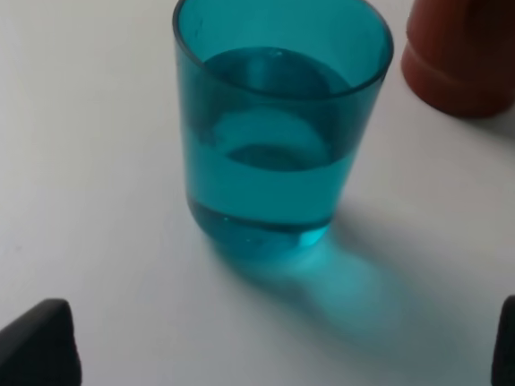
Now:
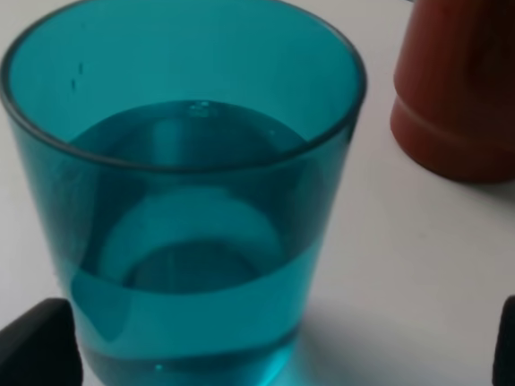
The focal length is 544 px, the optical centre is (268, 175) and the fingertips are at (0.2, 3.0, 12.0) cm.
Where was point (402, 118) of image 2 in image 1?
[411, 62]
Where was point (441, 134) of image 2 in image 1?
[441, 77]
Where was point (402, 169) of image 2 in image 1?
[410, 105]
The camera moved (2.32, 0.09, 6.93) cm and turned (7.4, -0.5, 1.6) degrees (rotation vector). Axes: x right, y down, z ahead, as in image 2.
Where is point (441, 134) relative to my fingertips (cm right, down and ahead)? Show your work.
Match in image 1: (441, 77)
Lens distortion: small, but there's too little parallax to triangulate reliably
Depth by eye ≈ 23.4 cm
Right of the camera = (x - centre x) × depth / focal length = (441 - 268) × 23.4 / 544 = 7.4 cm
Down from the camera = (y - centre y) × depth / focal length = (134 - 175) × 23.4 / 544 = -1.8 cm
From the fingertips = (right, down, depth) - fingertips = (7.4, -1.8, 23.4) - (0.2, 3.0, 12.0) = (7.2, -4.8, 11.4) cm
Is that point where the fingertips would close? no
